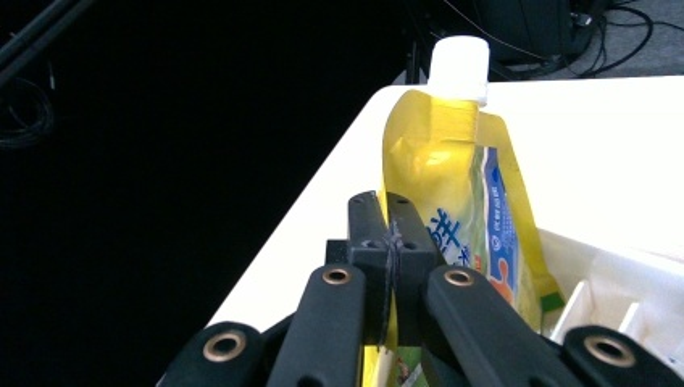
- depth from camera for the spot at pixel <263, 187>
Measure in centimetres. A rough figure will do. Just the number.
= 107
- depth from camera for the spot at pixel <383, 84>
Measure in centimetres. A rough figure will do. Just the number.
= 134
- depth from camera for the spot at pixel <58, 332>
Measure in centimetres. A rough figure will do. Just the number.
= 82
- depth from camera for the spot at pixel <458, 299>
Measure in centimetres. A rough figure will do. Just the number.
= 6
